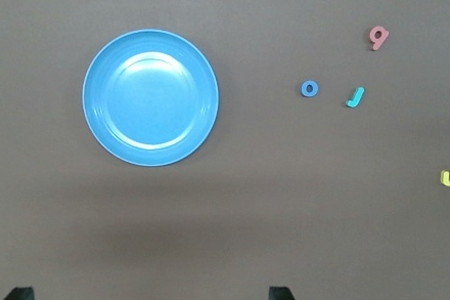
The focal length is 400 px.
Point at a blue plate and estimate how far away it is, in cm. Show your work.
Location: (150, 97)
Edges: (82, 98), (219, 98)
Size in the image = 219 - 82 = 137 px
True size ≈ 19.8 cm
Distance = focal length * true size / size in the image = 400 * 19.8 / 137 = 57.8 cm
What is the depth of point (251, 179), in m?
0.617
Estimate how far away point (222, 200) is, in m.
0.621
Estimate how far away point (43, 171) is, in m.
0.611
